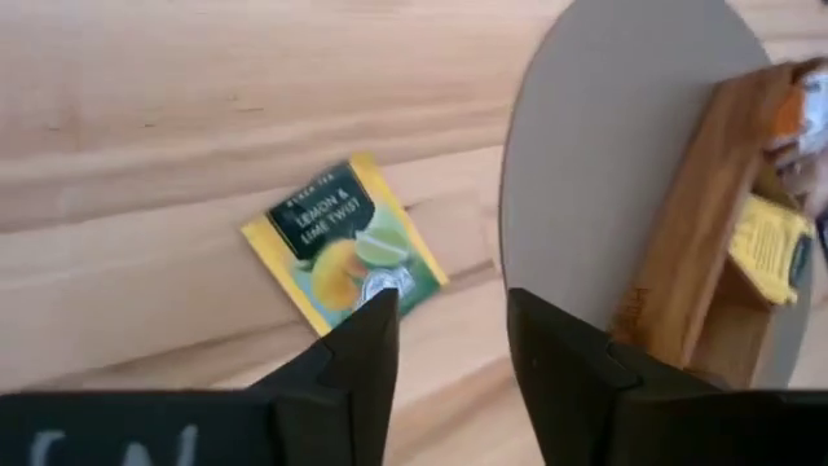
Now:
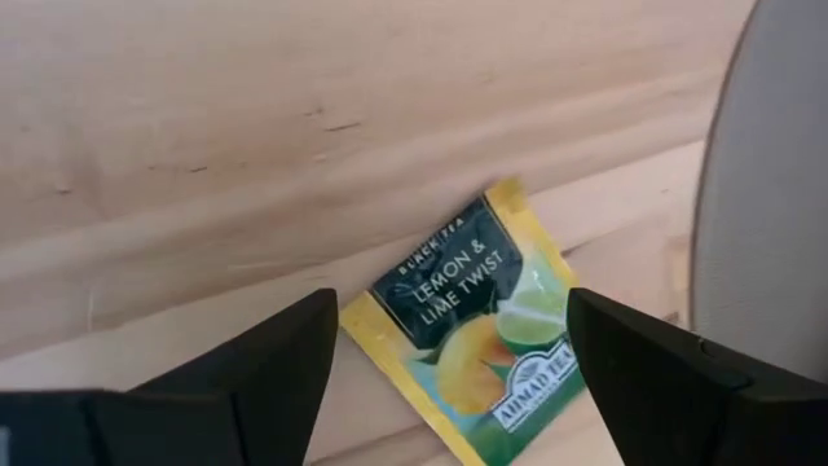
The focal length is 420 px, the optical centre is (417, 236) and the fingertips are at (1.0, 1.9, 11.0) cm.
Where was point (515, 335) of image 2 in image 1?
[368, 256]
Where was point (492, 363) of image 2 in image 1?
[352, 274]
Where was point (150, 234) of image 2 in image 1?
[112, 163]
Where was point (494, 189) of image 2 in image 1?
[355, 159]
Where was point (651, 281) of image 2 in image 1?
[471, 236]
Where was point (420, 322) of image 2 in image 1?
[300, 241]
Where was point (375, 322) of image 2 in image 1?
[269, 238]
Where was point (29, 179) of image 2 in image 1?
[29, 118]
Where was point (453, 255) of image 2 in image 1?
[325, 197]
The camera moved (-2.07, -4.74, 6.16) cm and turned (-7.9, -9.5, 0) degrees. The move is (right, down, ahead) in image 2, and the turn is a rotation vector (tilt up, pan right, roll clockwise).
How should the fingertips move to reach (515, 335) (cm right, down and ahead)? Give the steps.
Same point in image 1: (368, 256)
Lens distortion: small
With the camera's turn undone = (368, 256) rotated by (7.9, 9.5, 0) degrees = (438, 198)
Parallax in y = 198 - 335 = -137 px
Pixels from centre = 198 - 236 = -38 px
Depth = (focal length * move down - pixels from centre * move ahead) / parallax = (420 * (-4.74) - (-38) * 6.16) / (-137) = (-1990.8 - (-234.08)) / (-137) = -1756.72 / (-137) = 12.8 cm
Right of the camera = (x - centre x) * depth / focal length = (515 - 417) * 12.8 / 420 = 3.0 cm
Down from the camera = (y - centre y) * depth / focal length = (335 - 236) * 12.8 / 420 = 3.0 cm
From the fingertips = (right, down, depth) - fingertips = (3.0, 3.0, 12.8) - (1.0, 1.9, 11.0) = (2.0, 1.1, 1.8) cm
Between the fingers? maybe
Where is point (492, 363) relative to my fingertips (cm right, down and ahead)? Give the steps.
Same point in image 1: (352, 274)
Lens distortion: small
With the camera's turn undone = (352, 274) rotated by (7.9, 9.5, 0) degrees = (422, 216)
Parallax in y = 216 - 363 = -147 px
Pixels from centre = 216 - 236 = -20 px
Depth = (focal length * move down - pixels from centre * move ahead) / parallax = (420 * (-4.74) - (-20) * 6.16) / (-147) = (-1990.8 - (-123.2)) / (-147) = -1867.6 / (-147) = 12.7 cm
Right of the camera = (x - centre x) * depth / focal length = (492 - 417) * 12.7 / 420 = 2.3 cm
Down from the camera = (y - centre y) * depth / focal length = (363 - 236) * 12.7 / 420 = 3.8 cm
From the fingertips = (right, down, depth) - fingertips = (2.3, 3.8, 12.7) - (1.0, 1.9, 11.0) = (1.3, 1.9, 1.7) cm
Between the fingers? no
